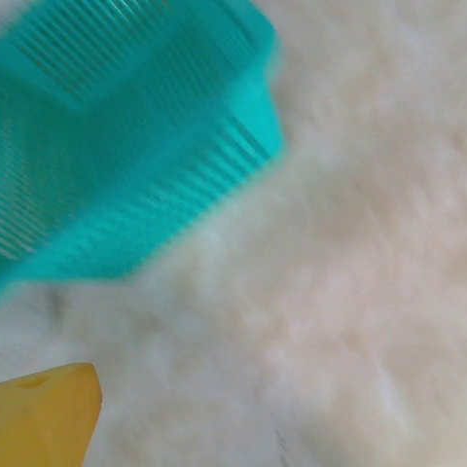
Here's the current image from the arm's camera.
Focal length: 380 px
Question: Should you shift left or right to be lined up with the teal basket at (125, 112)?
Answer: left

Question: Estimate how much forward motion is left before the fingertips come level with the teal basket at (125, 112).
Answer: 386 mm.

